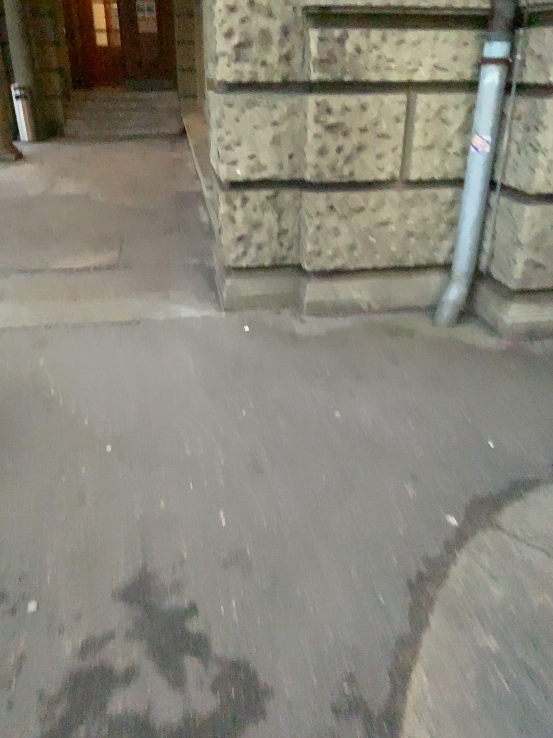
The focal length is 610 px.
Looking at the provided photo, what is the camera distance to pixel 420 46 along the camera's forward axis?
321cm

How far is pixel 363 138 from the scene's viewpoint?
3.40 m

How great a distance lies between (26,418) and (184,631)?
1398 millimetres

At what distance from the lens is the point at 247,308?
3.81 meters

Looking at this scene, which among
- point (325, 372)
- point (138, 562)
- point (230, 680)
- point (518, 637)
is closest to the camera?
point (230, 680)

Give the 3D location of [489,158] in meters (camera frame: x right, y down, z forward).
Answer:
(1.16, -1.10, 3.31)

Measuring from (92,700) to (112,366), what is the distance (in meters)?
1.86

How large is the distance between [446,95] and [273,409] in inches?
77.9

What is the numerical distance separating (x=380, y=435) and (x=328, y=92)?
192cm

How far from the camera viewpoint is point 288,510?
215 centimetres

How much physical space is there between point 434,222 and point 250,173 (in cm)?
113

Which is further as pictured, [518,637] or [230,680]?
[518,637]

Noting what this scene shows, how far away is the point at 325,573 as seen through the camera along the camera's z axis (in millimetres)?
1881

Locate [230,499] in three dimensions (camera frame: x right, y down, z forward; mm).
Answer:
(-163, 499, 2213)

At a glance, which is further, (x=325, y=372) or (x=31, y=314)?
(x=31, y=314)

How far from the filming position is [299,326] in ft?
11.8

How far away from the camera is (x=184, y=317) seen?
3719 mm

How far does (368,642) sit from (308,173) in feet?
8.58

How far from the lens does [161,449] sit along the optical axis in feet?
8.17

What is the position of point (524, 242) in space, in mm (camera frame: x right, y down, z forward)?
(1309, -624, 3213)

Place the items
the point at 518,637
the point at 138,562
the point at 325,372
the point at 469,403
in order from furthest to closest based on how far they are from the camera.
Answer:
the point at 325,372, the point at 469,403, the point at 138,562, the point at 518,637

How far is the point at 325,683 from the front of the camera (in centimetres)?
155

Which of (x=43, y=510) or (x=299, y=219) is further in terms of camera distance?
(x=299, y=219)
